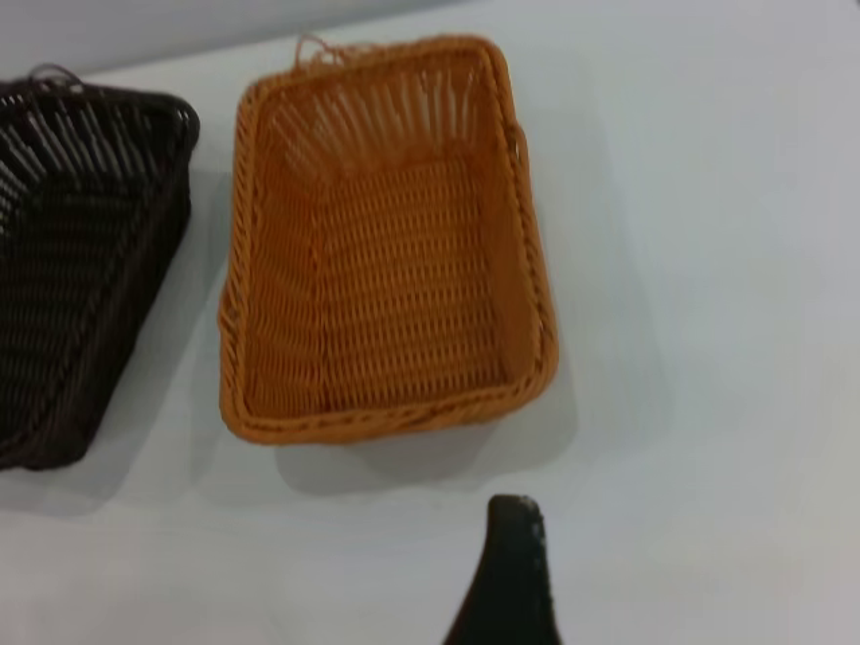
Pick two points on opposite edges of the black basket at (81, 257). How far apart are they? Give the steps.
True span ≈ 26.3 cm
Edges: (100, 86), (100, 425)
Apparent span = 425 − 86 = 339 px
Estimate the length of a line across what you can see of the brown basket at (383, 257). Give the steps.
True span ≈ 19.4 cm
Edges: (231, 253), (536, 227)
Apparent span = √((536 − 231)² + (253 − 227)²) = 306 px
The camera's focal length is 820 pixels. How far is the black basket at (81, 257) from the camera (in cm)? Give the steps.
Distance from the camera = focal length × true span / apparent span = 820 × 26.3 / 339 = 63.6 cm
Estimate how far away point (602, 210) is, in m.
0.58
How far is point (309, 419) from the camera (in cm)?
44.3
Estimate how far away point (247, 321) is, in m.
0.50
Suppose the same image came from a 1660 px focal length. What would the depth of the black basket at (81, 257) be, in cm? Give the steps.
Distance from the camera = focal length × true span / apparent span = 1660 × 26.3 / 339 = 128.8 cm
